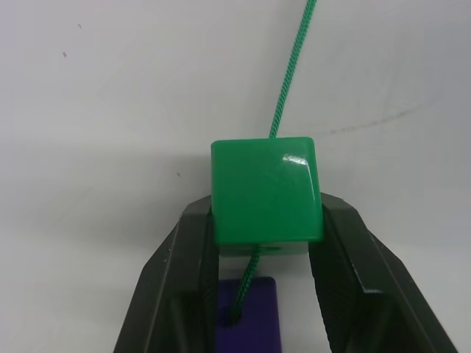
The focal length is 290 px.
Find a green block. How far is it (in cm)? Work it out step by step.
Position in the image: (267, 205)
Edge pixels: (212, 199), (319, 194)
Size in pixels = √((319 − 212)² + (199 − 194)²) = 107 px
Actual size ≈ 2.8 cm
Distance from the camera = focal length × actual size / size in pixels = 290 × 2.8 / 107 = 7.6 cm
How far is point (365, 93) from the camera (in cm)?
11.3
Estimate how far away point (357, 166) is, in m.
0.11
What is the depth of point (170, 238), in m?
0.07
